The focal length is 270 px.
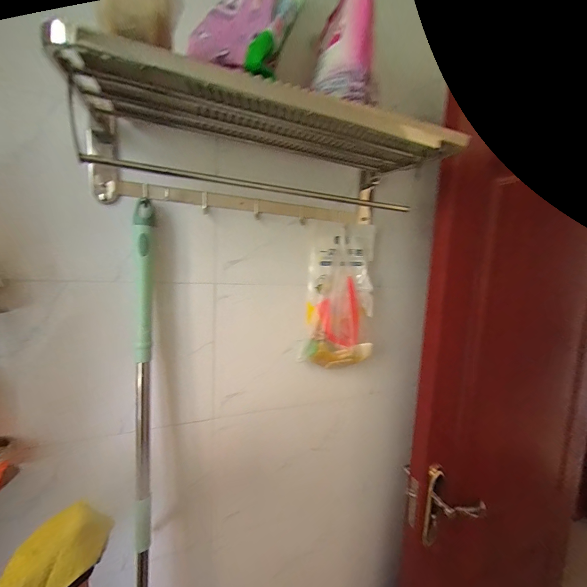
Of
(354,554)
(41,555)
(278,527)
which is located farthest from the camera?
(354,554)

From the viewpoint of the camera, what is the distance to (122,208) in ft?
1.688

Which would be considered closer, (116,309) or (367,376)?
(116,309)

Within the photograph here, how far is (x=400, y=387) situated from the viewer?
2.558 ft

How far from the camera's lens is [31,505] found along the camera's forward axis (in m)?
0.492

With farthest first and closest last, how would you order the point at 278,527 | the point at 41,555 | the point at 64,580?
the point at 278,527
the point at 41,555
the point at 64,580

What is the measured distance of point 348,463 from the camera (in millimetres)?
743

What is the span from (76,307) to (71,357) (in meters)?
0.101

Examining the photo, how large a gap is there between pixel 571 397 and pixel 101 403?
4.347ft

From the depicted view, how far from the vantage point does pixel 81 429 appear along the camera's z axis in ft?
1.691

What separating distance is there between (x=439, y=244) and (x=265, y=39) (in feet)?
1.671

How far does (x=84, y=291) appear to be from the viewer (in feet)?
1.600

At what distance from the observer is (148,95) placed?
1.226 feet

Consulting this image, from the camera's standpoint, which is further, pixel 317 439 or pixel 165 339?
pixel 317 439

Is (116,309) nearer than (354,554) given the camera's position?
Yes

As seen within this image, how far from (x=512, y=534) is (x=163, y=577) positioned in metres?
1.045

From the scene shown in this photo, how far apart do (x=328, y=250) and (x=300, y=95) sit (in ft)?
1.050

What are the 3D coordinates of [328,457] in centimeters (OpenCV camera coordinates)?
(9.3, 42.9, 70.6)

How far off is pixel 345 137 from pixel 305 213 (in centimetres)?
17.7

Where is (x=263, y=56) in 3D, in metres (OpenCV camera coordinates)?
(-0.039, -0.316, 0.369)

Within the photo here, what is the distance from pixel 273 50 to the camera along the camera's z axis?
39.2cm

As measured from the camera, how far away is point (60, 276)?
0.473 meters

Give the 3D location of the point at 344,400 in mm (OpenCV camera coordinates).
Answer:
(135, 281, 709)
